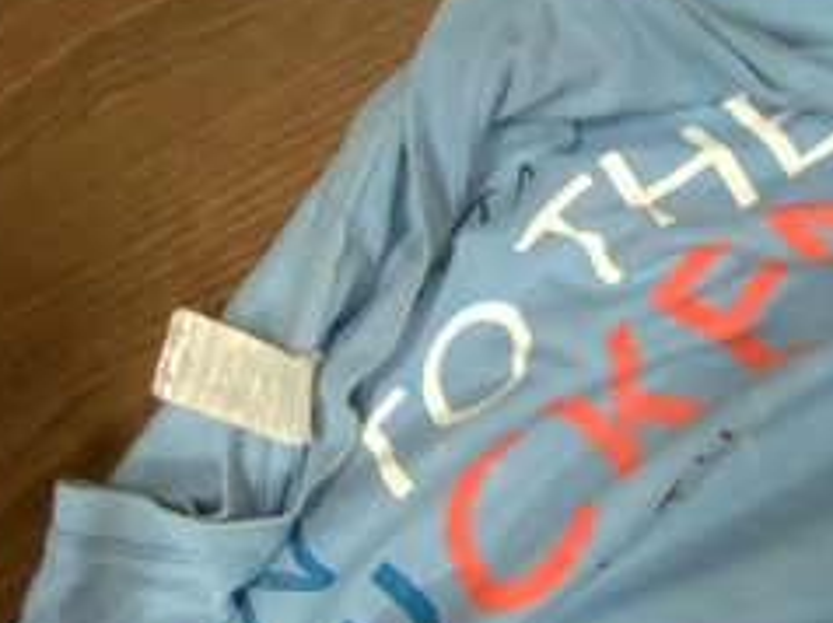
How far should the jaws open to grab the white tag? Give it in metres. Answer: 0.025
